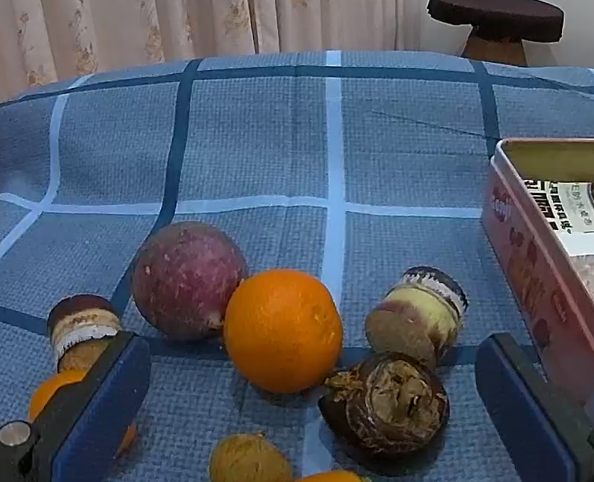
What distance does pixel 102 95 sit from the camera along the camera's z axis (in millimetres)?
317

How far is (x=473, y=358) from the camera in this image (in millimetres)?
181

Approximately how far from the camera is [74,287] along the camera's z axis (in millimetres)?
230

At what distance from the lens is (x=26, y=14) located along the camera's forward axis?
2.521ft

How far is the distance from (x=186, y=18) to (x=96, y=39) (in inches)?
11.33

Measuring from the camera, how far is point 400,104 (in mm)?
290

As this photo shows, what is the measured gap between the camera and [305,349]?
0.158 metres

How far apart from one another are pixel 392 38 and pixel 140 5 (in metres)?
1.471

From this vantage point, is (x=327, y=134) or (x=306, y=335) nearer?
(x=306, y=335)

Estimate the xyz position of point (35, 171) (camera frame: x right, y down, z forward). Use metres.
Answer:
(-0.203, -0.051, 0.318)

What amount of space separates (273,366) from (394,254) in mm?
103

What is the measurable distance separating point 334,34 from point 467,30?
0.906 m

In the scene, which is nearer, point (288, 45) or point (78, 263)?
point (78, 263)

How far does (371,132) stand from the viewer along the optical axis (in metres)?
0.290

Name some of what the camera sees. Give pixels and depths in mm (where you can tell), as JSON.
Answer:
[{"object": "purple fruit", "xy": [187, 269], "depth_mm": 176}, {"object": "pink open tin", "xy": [593, 349], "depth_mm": 131}, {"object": "dark brown water chestnut", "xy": [384, 410]}]

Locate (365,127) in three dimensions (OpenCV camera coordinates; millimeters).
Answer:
(44, -73, 291)

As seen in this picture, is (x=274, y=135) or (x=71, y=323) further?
(x=274, y=135)

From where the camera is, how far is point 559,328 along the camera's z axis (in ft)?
0.517
